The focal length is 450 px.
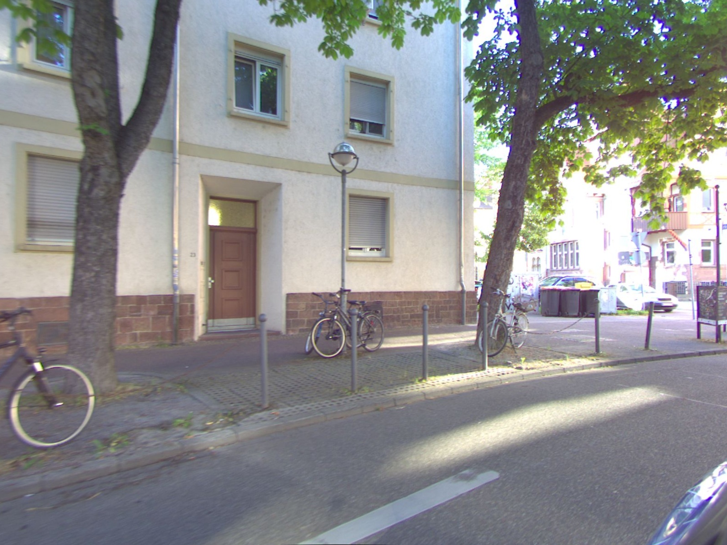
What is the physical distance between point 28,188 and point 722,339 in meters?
14.6

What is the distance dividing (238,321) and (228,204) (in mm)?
2671

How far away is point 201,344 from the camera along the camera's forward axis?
878 cm

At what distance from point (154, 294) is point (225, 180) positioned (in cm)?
285

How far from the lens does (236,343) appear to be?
29.4 ft

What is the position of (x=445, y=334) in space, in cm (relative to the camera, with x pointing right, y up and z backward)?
(192, -141, -1081)

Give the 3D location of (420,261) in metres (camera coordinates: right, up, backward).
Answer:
(1.54, 0.28, -12.45)

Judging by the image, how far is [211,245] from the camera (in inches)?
402

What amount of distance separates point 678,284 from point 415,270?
90.9 ft

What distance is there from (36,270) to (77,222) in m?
3.49

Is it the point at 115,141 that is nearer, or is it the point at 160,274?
the point at 115,141

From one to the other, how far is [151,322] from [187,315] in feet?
2.36

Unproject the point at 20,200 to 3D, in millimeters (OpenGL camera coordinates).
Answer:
(-5842, 1191, -7380)

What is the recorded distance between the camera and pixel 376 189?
11760 mm

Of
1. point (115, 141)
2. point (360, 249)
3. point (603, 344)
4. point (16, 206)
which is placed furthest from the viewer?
point (360, 249)

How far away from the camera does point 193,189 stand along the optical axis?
365 inches

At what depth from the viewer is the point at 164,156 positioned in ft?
29.2

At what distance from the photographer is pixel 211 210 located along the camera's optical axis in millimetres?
10242

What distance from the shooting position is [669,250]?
1460 inches

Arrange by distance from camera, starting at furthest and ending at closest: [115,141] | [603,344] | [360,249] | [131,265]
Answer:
[360,249] > [603,344] > [131,265] > [115,141]

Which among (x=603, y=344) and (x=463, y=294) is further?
(x=463, y=294)

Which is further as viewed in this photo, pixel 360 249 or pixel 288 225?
pixel 360 249

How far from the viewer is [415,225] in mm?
12360
